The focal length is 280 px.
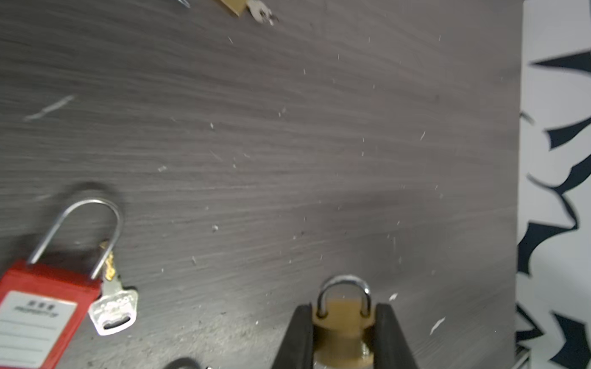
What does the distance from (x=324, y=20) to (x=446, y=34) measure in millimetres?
220

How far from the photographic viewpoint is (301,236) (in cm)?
26.6

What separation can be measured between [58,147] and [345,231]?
0.732ft

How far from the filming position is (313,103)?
0.26m

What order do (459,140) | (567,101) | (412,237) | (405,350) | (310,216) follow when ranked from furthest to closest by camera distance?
(567,101), (459,140), (412,237), (310,216), (405,350)

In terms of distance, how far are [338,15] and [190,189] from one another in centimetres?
20.5

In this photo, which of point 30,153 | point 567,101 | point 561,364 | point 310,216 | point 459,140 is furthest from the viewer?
point 561,364

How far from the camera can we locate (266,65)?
0.781 ft

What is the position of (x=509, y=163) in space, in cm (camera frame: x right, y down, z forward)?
(41.4, -3.7, 49.0)

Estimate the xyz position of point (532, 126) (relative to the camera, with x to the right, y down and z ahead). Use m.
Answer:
(0.515, -0.116, 0.536)

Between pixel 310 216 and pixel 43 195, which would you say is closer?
pixel 43 195

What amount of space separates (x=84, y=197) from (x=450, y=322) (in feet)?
1.48

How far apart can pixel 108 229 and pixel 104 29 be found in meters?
0.11

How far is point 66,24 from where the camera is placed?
17.9 cm

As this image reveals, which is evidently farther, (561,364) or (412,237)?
(561,364)

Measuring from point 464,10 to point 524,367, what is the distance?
0.67 meters

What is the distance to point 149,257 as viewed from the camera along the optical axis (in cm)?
20.9

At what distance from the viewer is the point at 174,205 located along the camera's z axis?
0.701 feet

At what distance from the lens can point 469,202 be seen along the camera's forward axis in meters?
0.42

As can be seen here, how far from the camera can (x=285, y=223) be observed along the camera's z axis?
257mm

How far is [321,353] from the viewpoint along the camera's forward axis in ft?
0.30

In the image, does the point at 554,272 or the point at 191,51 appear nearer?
the point at 191,51

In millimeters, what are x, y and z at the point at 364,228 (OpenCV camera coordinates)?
(77, 44, 304)
